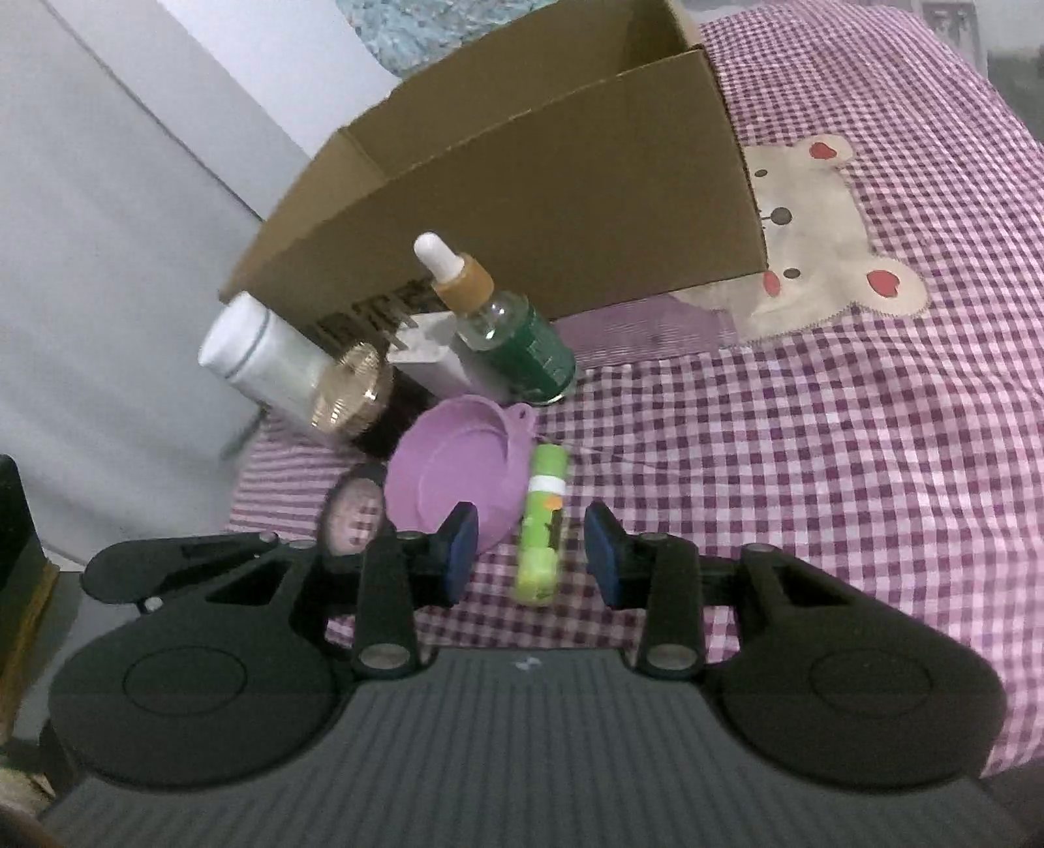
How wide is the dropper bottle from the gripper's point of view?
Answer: approx. 3.0cm
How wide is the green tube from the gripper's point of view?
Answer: approx. 1.6cm
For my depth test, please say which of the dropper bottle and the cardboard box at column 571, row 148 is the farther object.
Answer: the dropper bottle
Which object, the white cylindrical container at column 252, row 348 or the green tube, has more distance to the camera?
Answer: the white cylindrical container
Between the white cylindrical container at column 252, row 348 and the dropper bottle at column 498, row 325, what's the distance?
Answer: approx. 15.5cm
